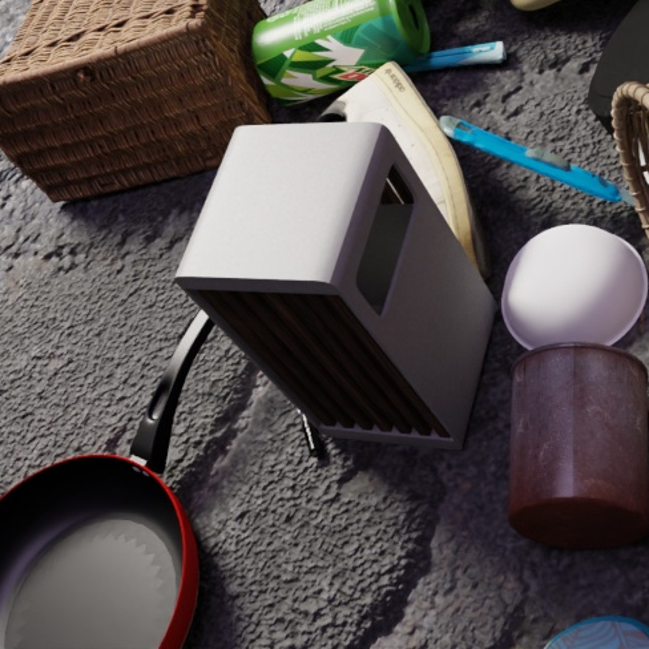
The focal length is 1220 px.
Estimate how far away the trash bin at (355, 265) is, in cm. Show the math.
Edge pixels: (347, 122), (349, 438)
Real size parallel to the image plane ≈ 21.4 cm
Size in pixels = √((349 - 347)² + (438 - 122)²) = 316 px
Depth = focal length × real size / size in pixels = 1220 × 21.4 / 316 = 82.6 cm
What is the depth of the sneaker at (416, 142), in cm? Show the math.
Edge pixels: (320, 115), (489, 274)
Real size parallel to the image plane ≈ 18.5 cm
Size in pixels = √((489 - 320)² + (274 - 115)²) = 232 px
Depth = focal length × real size / size in pixels = 1220 × 18.5 / 232 = 97.3 cm
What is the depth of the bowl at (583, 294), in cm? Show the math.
Edge pixels: (502, 287), (648, 287)
Real size parallel to the image plane ≈ 10.6 cm
Size in pixels = 648 - 502 = 146 px
Depth = focal length × real size / size in pixels = 1220 × 10.6 / 146 = 88.6 cm
